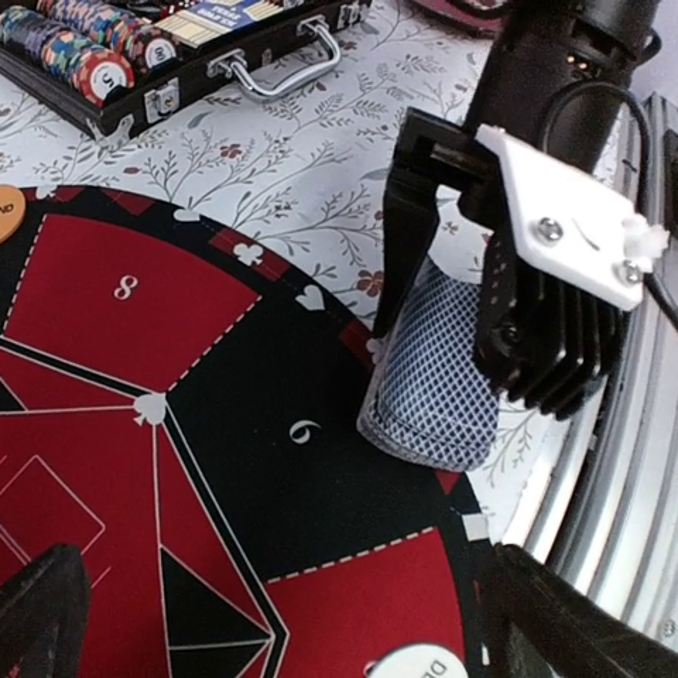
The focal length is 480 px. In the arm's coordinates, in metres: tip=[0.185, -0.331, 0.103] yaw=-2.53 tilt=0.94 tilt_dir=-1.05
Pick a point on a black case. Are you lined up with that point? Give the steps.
Black case: at (160, 95)
Going straight down, the gripper lands at: (257, 573)
Offset right in the picture: about -0.067 m
Offset up in the picture: about 0.251 m
Picture right, in the arm's axes = (cos(yaw), sin(yaw)) = (cos(-2.53), sin(-2.53)) = (-0.819, -0.574)
Picture up, in the arm's axes = (-sin(yaw), cos(yaw)) = (0.574, -0.819)
Move = offset right * picture right + offset up * picture up = -0.067 * (-0.819, -0.574) + 0.251 * (0.574, -0.819) = (0.199, -0.167) m
New position = tip + move = (0.185, -0.331) + (0.199, -0.167) = (0.384, -0.498) m
Distance to move = sqrt(0.199^2 + (-0.167)^2) = 0.260 m
Lined up (within 0.02 m)? 0.260 >= 0.02, so no
